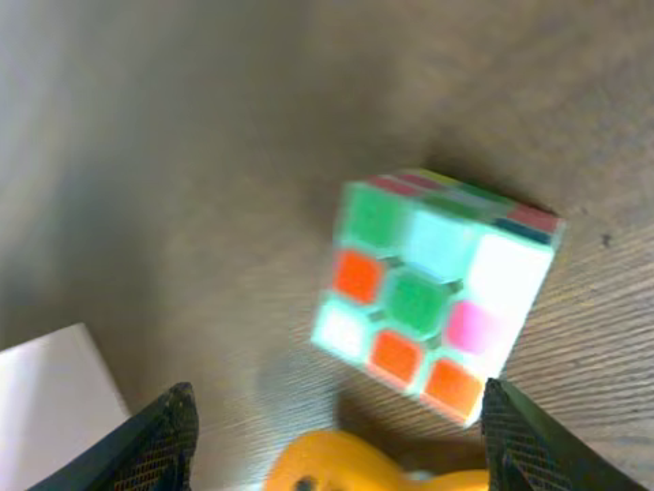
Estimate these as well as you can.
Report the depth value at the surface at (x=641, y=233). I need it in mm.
Estimated at 143 millimeters.
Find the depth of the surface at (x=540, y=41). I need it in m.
That's 0.146 meters.
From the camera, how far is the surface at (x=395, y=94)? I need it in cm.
The camera is 17.4 centimeters from the surface at (x=395, y=94).
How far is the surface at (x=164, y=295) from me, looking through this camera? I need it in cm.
Around 27.5 centimeters.
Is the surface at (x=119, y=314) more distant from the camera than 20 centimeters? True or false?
True
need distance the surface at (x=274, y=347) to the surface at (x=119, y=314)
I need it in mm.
Straight line: 134 millimeters.
